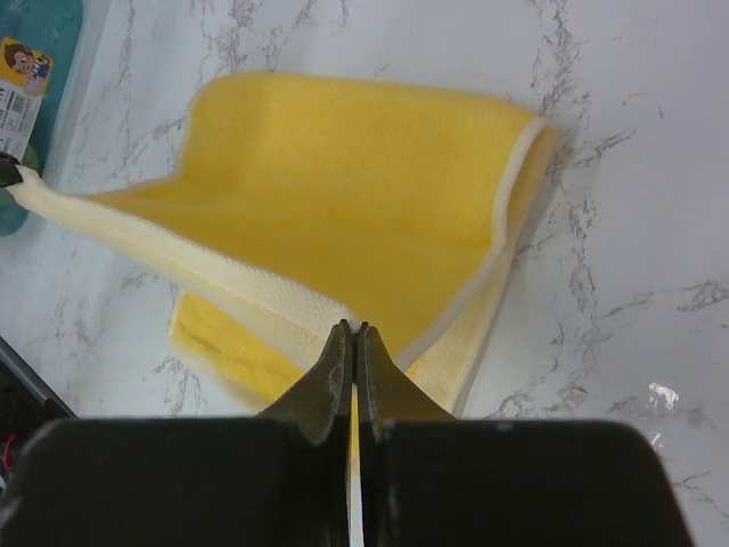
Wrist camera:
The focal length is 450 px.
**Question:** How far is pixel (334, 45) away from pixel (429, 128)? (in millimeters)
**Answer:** 114 millimeters

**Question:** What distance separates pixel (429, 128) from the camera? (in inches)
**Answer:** 10.0 inches

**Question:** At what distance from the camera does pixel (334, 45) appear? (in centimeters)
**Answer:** 31.2 centimeters

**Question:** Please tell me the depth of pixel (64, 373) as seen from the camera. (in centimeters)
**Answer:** 45.3 centimeters

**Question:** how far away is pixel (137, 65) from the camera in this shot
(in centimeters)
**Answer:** 43.4 centimeters

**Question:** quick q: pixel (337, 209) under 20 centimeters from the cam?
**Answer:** no

